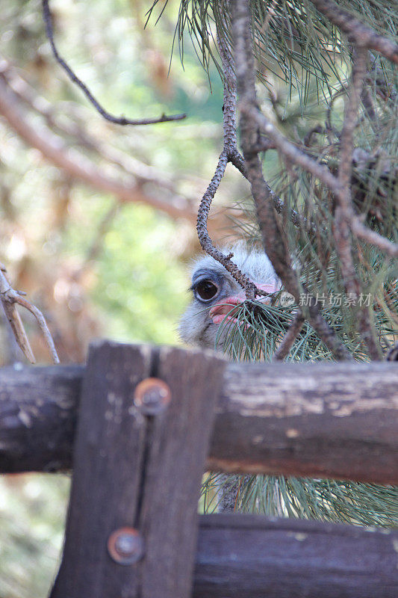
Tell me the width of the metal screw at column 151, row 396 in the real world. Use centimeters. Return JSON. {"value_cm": 3.5}
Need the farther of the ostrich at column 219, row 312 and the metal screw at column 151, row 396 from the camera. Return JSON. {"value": "ostrich"}
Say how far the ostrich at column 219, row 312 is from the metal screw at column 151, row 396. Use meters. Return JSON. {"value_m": 0.722}
